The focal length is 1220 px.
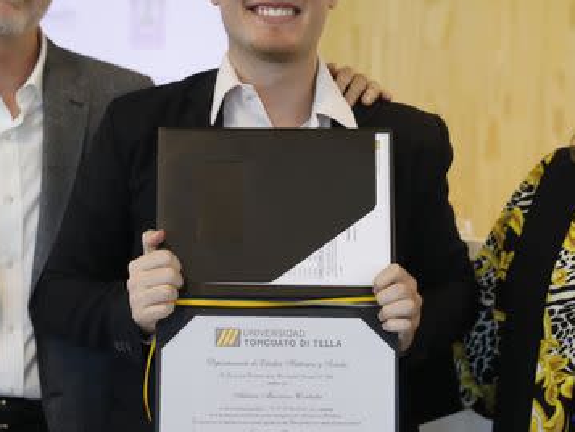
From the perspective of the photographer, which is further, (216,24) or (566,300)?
(216,24)

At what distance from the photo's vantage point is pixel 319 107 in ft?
5.53

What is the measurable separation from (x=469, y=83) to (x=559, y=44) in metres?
0.36

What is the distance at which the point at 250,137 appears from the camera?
1.56 metres

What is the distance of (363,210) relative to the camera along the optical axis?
5.04 ft

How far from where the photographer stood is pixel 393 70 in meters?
4.73

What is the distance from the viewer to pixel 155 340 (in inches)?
59.9

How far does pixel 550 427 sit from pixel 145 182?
0.65 metres

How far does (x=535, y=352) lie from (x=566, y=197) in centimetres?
23

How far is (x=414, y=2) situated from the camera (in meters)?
4.68

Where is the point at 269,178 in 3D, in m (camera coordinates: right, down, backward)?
(-0.02, -0.05, -1.55)

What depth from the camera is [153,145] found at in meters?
1.68

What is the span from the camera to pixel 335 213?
153 cm

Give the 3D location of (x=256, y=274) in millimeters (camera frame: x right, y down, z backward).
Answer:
(-38, 73, -1518)

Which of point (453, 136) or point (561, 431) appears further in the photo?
point (453, 136)

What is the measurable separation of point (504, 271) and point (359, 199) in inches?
14.8

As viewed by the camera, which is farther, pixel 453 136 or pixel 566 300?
pixel 453 136

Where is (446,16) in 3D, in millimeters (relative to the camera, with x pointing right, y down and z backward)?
(601, -749, -4633)

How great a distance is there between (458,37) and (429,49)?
119mm

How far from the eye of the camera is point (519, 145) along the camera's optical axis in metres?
4.52

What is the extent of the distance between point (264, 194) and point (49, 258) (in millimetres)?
376
